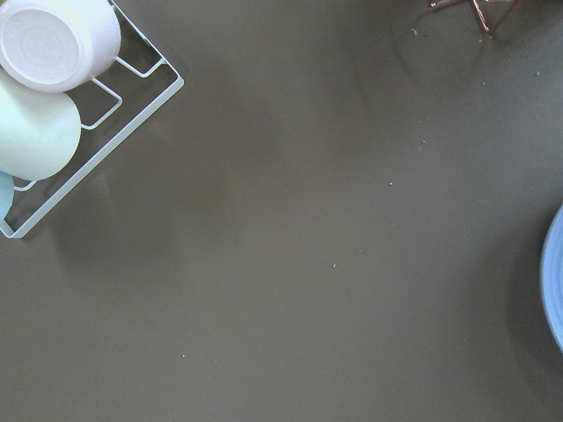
the surface at x=51, y=367 distance from lens ... 392 millimetres
the surface at x=51, y=350 observed depth ... 393 millimetres
the surface at x=53, y=69 camera distance ... 258 millimetres
depth at the surface at x=275, y=133 ... 391 millimetres
distance from camera to the surface at x=242, y=68 ... 399 millimetres
the surface at x=216, y=55 distance from viewpoint ... 402 millimetres
range the surface at x=53, y=69 to the surface at x=51, y=350 ... 273 millimetres
